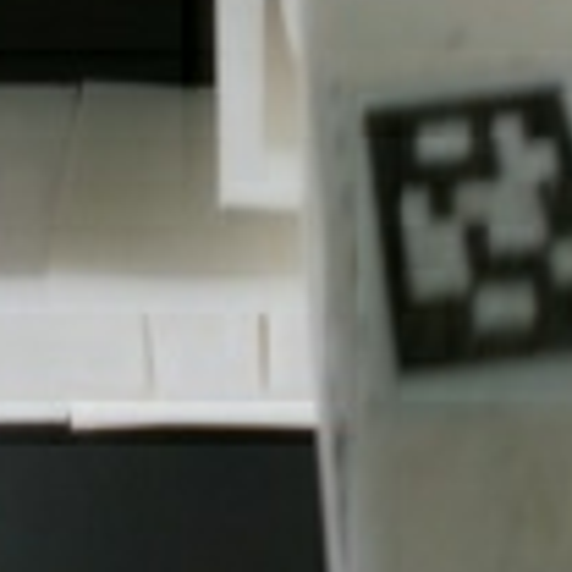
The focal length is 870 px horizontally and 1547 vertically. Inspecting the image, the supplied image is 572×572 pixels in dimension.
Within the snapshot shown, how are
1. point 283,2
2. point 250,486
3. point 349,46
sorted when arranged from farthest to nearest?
point 250,486, point 283,2, point 349,46

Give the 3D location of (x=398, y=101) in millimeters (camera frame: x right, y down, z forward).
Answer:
(12, -11, 91)

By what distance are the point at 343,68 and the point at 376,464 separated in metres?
0.031

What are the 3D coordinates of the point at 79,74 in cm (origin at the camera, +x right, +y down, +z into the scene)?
(-3.9, -2.3, 16.5)

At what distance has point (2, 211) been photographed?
0.152 metres

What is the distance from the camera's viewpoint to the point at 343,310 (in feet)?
0.263

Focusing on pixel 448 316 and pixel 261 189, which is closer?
pixel 448 316

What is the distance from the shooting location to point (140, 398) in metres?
0.154

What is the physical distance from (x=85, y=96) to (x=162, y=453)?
61mm

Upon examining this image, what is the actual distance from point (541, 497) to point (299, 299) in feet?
0.260

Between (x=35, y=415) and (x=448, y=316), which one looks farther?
(x=35, y=415)

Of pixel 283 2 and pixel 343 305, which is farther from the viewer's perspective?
pixel 283 2

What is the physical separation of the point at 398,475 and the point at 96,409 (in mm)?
94

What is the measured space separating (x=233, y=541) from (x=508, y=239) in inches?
5.73

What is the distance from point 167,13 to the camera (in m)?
0.158

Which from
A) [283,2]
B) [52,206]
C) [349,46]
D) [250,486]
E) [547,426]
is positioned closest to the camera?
[547,426]

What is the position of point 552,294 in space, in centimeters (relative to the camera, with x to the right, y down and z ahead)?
(2.4, 0.0, 7.9)

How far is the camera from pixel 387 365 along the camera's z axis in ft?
0.251

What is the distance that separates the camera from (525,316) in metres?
0.078

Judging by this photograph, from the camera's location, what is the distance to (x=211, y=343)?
15.0 cm

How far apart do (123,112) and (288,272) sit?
3.9 centimetres

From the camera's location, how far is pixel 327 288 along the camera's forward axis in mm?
84

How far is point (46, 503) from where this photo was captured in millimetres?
215
